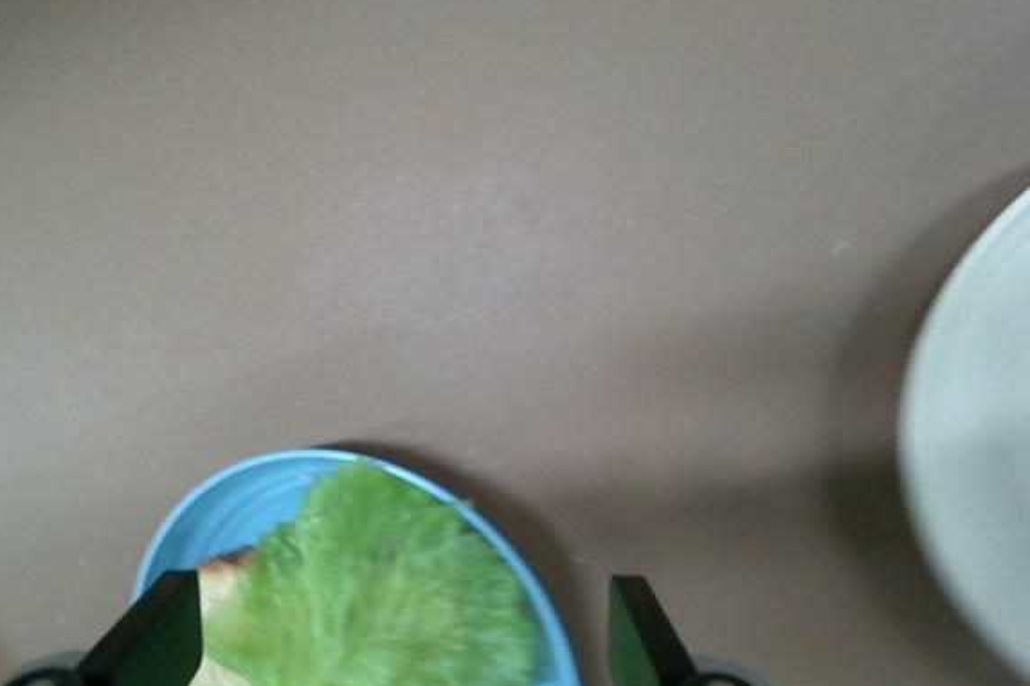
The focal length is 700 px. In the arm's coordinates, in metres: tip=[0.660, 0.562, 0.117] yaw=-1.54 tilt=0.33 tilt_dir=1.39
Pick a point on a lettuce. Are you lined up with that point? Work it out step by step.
Lettuce: at (375, 622)
Where the gripper would land: (522, 474)
Gap right in the picture: about -0.046 m
Gap up in the picture: about -0.048 m
Picture right, in the arm's axes = (cos(yaw), sin(yaw)) = (cos(-1.54), sin(-1.54)) = (0.031, -1.000)
Picture up, in the arm's axes = (-sin(yaw), cos(yaw)) = (1.000, 0.031)
Move = gap right * picture right + gap up * picture up = -0.046 * (0.031, -1.000) + (-0.048) * (1.000, 0.031) = (-0.049, 0.045) m
Goal = tip + move = (0.660, 0.562) + (-0.049, 0.045) = (0.611, 0.607) m
Length of the move = sqrt((-0.049)^2 + 0.045^2) = 0.067 m
Lined up (within 0.02 m)? 0.067 >= 0.02, so no
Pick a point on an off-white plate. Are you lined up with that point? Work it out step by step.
Off-white plate: at (964, 424)
Where the gripper would land: (522, 474)
Gap right in the picture: about 0.143 m
Gap up in the picture: about 0.029 m
Picture right, in the arm's axes = (cos(yaw), sin(yaw)) = (cos(-1.54), sin(-1.54)) = (0.031, -1.000)
Picture up, in the arm's axes = (-sin(yaw), cos(yaw)) = (1.000, 0.031)
Move = gap right * picture right + gap up * picture up = 0.143 * (0.031, -1.000) + 0.029 * (1.000, 0.031) = (0.033, -0.142) m
Goal = tip + move = (0.660, 0.562) + (0.033, -0.142) = (0.693, 0.420) m
Length of the move = sqrt(0.033^2 + (-0.142)^2) = 0.146 m
Lined up (within 0.02 m)? 0.146 >= 0.02, so no
